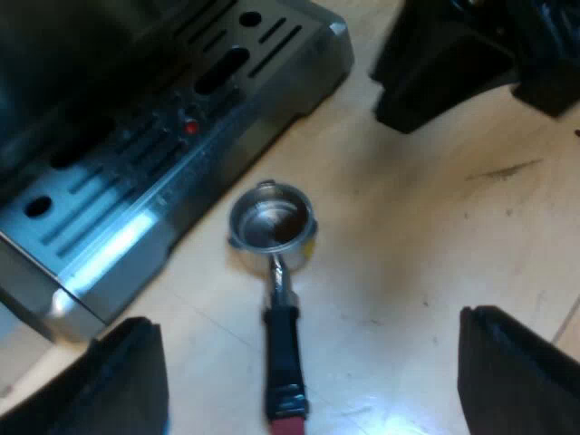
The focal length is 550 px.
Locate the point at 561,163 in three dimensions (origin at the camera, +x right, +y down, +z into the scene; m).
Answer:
(0.209, -0.054, 0.438)

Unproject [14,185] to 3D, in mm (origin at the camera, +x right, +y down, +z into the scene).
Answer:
(-194, -32, 381)

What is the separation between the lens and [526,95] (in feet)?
0.587

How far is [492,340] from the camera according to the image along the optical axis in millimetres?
101

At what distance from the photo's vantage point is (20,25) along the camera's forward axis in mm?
360

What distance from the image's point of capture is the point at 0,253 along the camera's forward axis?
358 millimetres

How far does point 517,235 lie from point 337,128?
0.167m

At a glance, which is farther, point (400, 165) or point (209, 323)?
point (400, 165)

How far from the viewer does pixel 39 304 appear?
341 mm

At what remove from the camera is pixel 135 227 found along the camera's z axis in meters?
0.364

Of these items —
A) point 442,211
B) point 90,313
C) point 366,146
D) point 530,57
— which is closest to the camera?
point 530,57

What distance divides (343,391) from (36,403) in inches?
11.66

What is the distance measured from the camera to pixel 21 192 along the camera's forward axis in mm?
377

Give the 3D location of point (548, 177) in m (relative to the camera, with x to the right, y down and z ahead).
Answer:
(0.196, -0.042, 0.432)

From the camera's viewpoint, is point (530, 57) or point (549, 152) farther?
point (549, 152)

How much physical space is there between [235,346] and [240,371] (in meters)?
0.017

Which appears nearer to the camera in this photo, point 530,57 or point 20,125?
point 530,57

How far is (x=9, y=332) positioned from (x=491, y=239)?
0.331 meters

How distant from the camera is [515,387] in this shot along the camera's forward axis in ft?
0.307

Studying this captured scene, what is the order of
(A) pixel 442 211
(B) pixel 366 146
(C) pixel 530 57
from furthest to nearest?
(B) pixel 366 146
(A) pixel 442 211
(C) pixel 530 57

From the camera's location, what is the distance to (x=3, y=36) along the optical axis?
1.160 feet

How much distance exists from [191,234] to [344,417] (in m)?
0.175

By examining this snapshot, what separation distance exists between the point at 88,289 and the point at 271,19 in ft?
0.847
